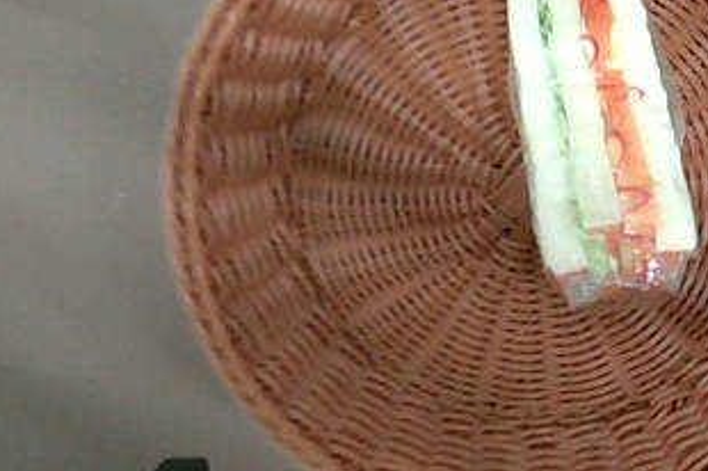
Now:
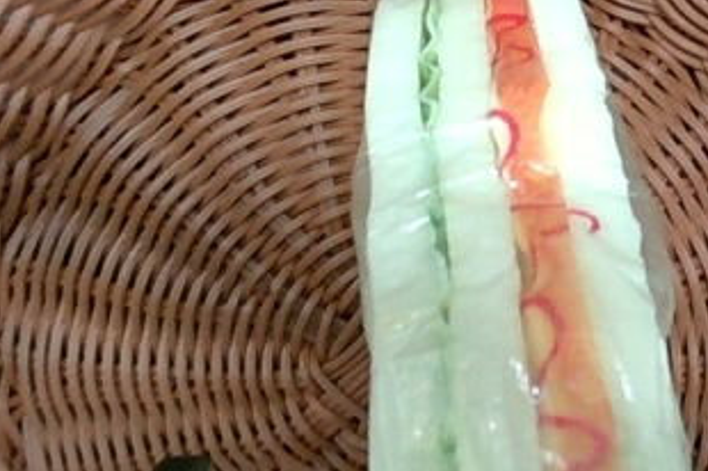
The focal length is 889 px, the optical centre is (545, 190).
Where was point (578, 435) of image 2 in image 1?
[636, 193]
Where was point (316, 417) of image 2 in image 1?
[484, 228]
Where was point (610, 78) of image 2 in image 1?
[652, 8]
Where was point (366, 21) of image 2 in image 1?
out of view
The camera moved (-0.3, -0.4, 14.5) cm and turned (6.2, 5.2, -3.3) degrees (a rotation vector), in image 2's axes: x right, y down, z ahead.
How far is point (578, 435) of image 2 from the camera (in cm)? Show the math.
In image 1: (636, 193)
Lens distortion: small
With the camera's turn undone = (636, 193) rotated by (-6.2, -5.2, 3.3) degrees = (552, 292)
Shift in y = 292 - 435 = -143 px
Pixels from centre = 292 - 190 = 102 px
Depth = (focal length * move down - pixels from centre * move ahead) / shift = (889 * (-0.4) - 102 * 14.5) / (-143) = (-355.6 - 1479) / (-143) = -1834.6 / (-143) = 12.8 cm
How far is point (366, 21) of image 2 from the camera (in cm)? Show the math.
In image 1: out of view, so can't triangulate
Depth ≈ 23.6 cm
